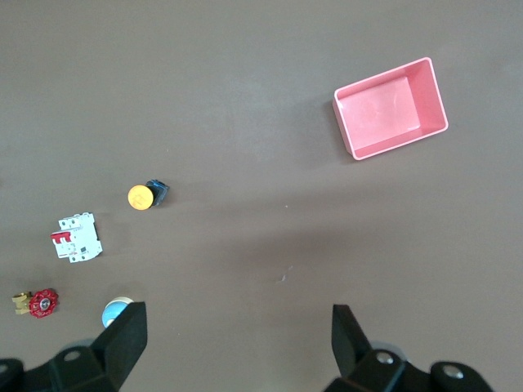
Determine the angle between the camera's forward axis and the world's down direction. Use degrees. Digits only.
9
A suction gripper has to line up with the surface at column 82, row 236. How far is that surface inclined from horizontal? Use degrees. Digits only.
88
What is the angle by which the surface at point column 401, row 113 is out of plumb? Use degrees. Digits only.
89
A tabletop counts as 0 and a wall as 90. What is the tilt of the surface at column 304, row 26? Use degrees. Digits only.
0
